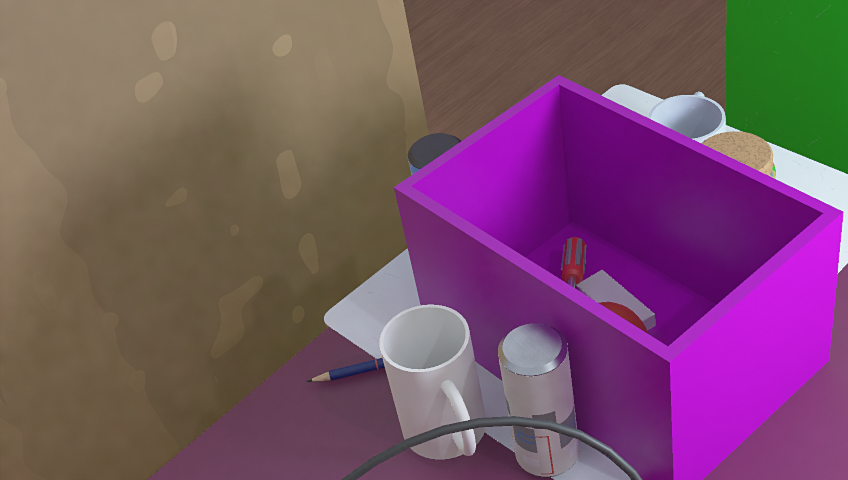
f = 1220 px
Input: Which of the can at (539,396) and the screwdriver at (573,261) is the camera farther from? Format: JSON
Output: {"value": "screwdriver"}
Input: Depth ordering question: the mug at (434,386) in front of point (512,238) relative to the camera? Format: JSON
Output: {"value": true}
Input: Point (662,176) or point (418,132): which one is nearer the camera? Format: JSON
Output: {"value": "point (662,176)"}
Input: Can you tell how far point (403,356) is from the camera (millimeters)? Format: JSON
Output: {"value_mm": 1024}
